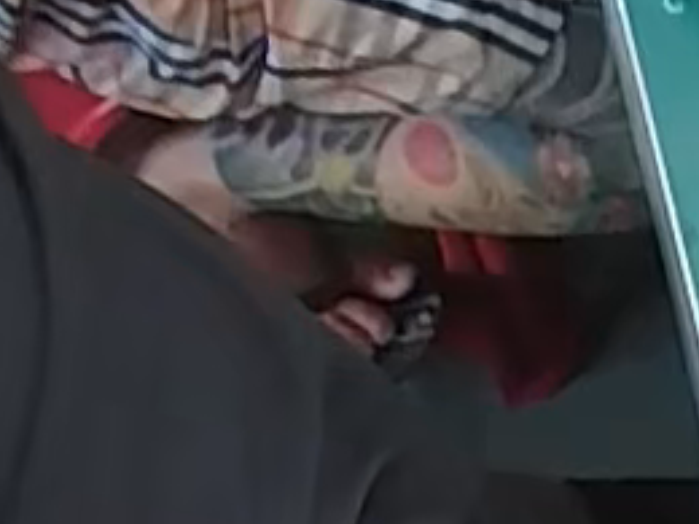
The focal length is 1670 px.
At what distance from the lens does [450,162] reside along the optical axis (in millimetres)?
815

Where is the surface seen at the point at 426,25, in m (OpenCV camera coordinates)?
(0.033, -0.103, 0.730)

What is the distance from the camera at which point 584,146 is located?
775mm

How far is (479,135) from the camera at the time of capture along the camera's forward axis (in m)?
0.808

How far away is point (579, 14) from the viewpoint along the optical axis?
0.695 metres

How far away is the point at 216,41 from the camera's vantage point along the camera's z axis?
2.463 feet

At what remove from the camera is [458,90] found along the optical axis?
748mm

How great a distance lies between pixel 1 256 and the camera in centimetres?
23.4

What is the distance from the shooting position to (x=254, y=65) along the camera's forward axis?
753 millimetres

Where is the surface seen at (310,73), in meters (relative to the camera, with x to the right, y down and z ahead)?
(-0.017, -0.083, 0.746)

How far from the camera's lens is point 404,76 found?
75.0 cm

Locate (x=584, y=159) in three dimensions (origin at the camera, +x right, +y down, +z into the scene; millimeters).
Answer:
(110, -48, 782)
